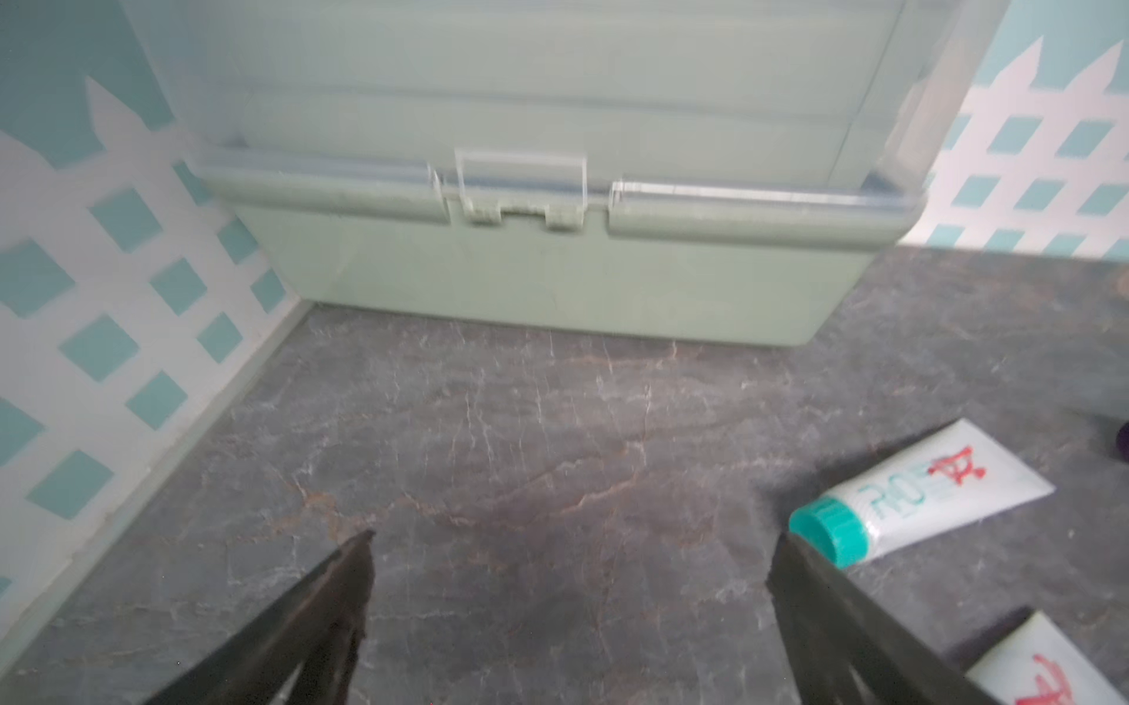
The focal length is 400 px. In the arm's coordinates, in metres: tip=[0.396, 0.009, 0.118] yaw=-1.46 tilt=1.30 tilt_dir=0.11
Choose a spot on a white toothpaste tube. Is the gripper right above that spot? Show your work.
White toothpaste tube: pixel (954, 478)
Spot straight below the gripper: (566, 664)
Gap right in the picture ~ 0.193 m
Gap up in the picture ~ 0.066 m
Picture right, in the arm's axes = (cos(yaw), sin(yaw)) = (cos(-1.46), sin(-1.46)) = (0.111, -0.994)
Picture up, in the arm's axes = (-sin(yaw), cos(yaw)) = (0.994, 0.111)
Move = gap right * picture right + gap up * picture up = 0.193 * (0.111, -0.994) + 0.066 * (0.994, 0.111) = (0.087, -0.185) m
Target = tip + move = (0.396, 0.009) + (0.087, -0.185) = (0.483, -0.176) m
Distance to move = sqrt(0.087**2 + (-0.185)**2) = 0.204 m
Lined up (within 0.02 m)? 0.204 >= 0.02, so no
